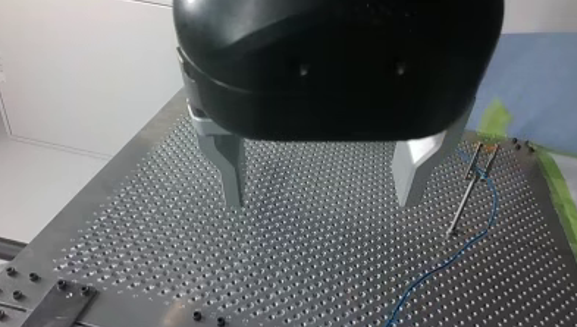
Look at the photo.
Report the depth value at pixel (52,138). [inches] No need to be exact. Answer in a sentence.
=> The camera sees pixel (52,138) at a depth of 76 inches.
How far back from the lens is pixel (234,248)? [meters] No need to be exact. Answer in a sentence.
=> Relative to the camera, pixel (234,248) sits at a depth of 0.64 meters.
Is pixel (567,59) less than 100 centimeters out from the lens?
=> no
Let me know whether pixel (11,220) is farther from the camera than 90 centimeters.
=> yes
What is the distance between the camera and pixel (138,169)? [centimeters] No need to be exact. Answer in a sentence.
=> The distance from the camera to pixel (138,169) is 78 centimeters.
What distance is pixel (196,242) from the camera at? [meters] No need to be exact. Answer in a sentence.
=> Pixel (196,242) sits 0.65 meters from the camera.
